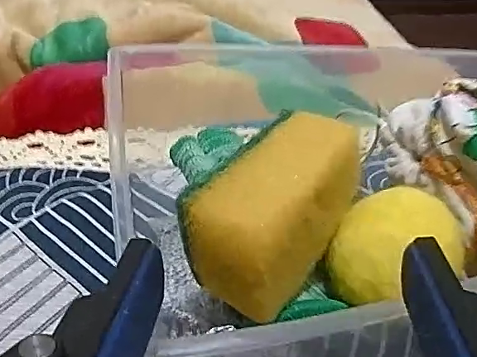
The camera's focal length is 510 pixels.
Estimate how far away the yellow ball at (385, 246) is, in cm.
17.7
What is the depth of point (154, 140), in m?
0.286
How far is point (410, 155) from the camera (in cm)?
21.4
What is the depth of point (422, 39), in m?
1.952
